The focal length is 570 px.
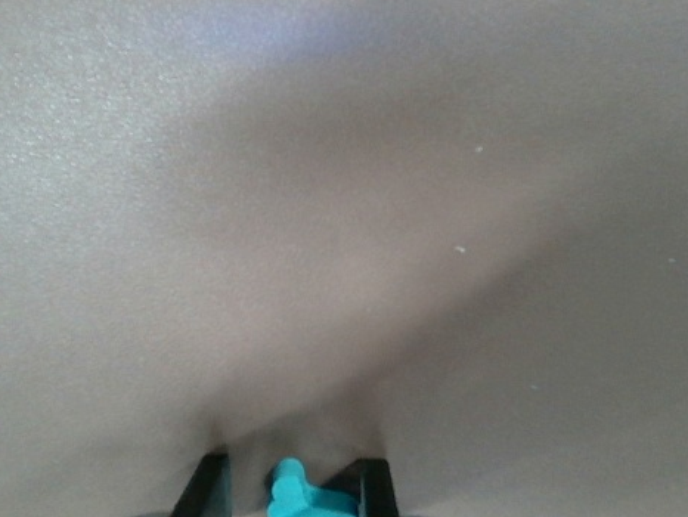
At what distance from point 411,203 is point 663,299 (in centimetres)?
6.9

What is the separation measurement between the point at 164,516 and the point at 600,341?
0.414 feet

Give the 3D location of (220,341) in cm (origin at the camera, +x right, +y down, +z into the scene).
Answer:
(-3.1, 2.1, 14.4)

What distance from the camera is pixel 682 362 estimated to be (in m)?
0.148

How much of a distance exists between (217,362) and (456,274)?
0.212ft

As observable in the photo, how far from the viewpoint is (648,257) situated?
0.463 feet

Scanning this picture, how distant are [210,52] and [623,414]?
138 mm

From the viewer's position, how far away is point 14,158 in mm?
133

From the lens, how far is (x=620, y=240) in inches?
5.51

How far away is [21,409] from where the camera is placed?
0.148 m

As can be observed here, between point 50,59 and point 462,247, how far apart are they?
0.341 ft

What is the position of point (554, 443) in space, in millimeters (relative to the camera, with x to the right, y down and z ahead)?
(57, 50, 153)

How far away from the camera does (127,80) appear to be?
12.9 cm

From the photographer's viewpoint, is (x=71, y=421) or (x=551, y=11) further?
(x=71, y=421)

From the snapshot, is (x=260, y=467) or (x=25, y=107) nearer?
(x=25, y=107)

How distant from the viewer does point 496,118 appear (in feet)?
0.436

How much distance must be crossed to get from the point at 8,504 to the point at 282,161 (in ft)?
0.403

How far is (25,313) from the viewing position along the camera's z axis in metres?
0.142

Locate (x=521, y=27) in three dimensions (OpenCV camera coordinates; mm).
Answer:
(39, -51, 128)

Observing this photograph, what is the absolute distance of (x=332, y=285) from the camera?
0.141 meters

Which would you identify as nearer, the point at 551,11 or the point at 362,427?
the point at 551,11
